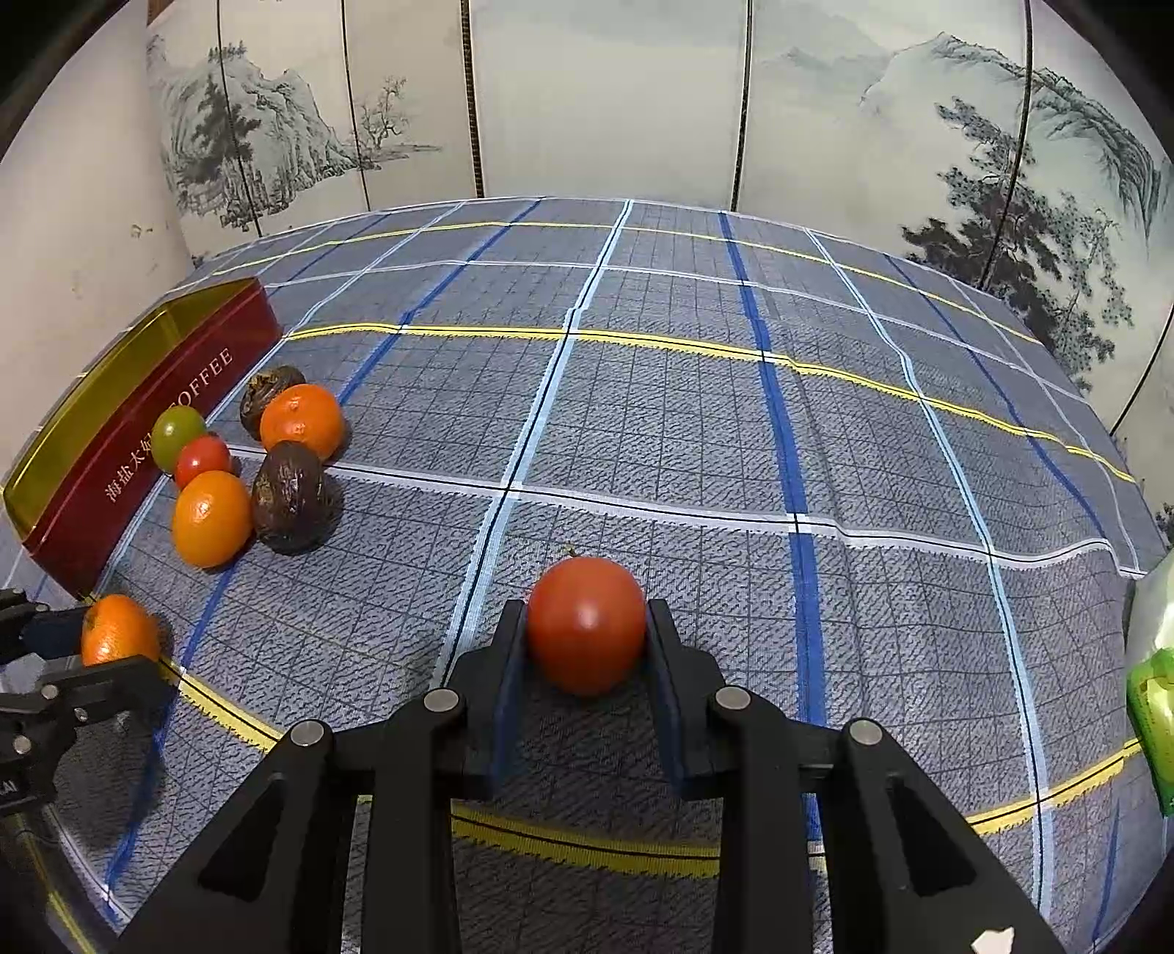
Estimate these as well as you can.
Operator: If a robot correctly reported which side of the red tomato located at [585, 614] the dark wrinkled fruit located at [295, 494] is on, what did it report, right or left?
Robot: left
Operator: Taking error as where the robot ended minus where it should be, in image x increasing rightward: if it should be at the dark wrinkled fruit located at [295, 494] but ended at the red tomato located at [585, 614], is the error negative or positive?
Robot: positive
